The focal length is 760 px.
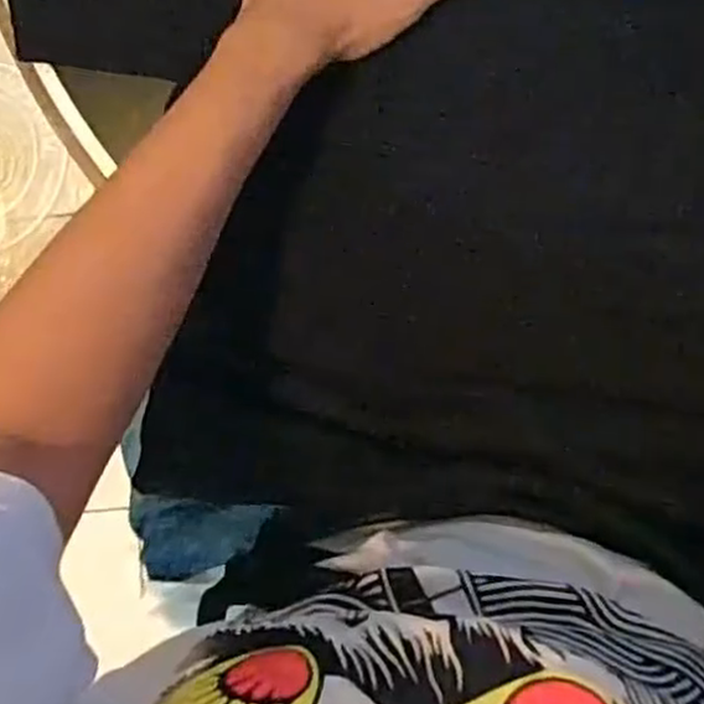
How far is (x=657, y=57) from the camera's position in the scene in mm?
428

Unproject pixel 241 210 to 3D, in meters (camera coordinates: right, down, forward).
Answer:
(-0.067, -0.091, 0.472)

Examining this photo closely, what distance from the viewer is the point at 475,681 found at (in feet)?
1.005

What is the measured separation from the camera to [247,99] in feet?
1.292

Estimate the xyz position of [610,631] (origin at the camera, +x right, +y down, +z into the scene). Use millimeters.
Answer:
(118, 122, 359)

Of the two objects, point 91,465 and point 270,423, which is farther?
point 270,423

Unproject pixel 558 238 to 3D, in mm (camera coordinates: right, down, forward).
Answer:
(133, -74, 470)

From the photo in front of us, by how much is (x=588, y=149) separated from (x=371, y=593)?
0.286 meters

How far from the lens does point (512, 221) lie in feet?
1.559

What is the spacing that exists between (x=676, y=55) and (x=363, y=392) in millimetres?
283

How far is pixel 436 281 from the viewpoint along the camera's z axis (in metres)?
0.483

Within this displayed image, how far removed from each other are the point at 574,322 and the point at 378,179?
0.503 feet

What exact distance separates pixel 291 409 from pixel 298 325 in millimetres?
50

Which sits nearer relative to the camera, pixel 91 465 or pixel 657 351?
pixel 91 465

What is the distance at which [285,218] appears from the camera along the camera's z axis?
1.547ft

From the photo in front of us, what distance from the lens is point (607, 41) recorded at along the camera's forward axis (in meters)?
0.437

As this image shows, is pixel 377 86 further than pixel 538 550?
Yes

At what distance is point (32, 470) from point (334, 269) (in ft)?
0.651

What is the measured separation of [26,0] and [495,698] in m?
0.473

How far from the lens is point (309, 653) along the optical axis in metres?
0.297

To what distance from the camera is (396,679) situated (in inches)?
11.70
